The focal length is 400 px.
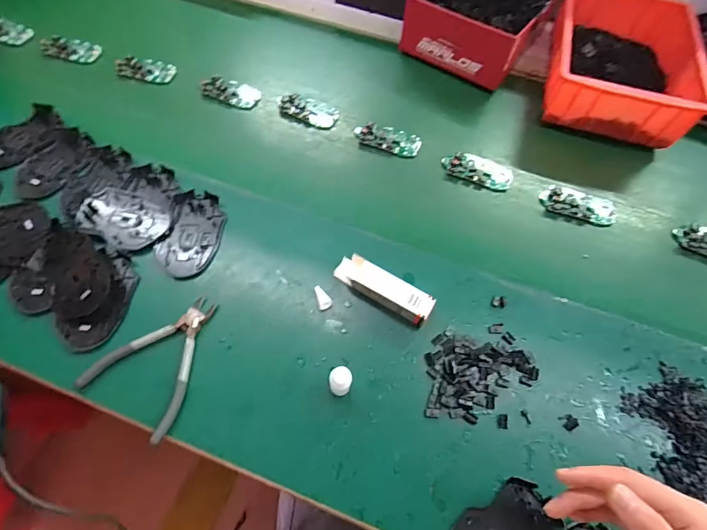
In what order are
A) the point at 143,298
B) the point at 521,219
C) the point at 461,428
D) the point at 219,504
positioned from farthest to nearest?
the point at 219,504
the point at 521,219
the point at 143,298
the point at 461,428

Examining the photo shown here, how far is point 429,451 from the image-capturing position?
40.5cm

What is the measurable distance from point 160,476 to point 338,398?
0.877 m

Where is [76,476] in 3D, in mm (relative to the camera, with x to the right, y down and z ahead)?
(-673, 513, 974)

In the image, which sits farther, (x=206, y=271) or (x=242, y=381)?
(x=206, y=271)

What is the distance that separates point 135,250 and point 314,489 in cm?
33.9

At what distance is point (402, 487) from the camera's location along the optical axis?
0.390 meters

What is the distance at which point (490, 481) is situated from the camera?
39.5 centimetres

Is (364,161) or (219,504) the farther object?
(219,504)

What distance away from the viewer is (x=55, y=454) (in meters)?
0.968

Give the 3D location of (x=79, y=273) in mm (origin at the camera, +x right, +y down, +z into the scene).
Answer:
(-314, 9, 454)

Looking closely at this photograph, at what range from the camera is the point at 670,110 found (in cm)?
52.6

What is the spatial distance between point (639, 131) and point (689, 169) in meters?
0.758

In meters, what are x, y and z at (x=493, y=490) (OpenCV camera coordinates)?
(0.136, 0.219, 0.391)

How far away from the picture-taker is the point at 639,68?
67.5cm

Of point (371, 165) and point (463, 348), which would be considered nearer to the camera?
point (463, 348)

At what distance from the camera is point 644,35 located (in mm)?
685

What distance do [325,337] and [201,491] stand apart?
0.841 metres

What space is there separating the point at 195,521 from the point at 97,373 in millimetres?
799

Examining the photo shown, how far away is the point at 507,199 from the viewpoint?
553 mm

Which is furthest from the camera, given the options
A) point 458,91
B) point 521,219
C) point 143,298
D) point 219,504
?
point 219,504

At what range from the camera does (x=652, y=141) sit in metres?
0.588

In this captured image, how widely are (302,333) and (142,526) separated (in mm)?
909
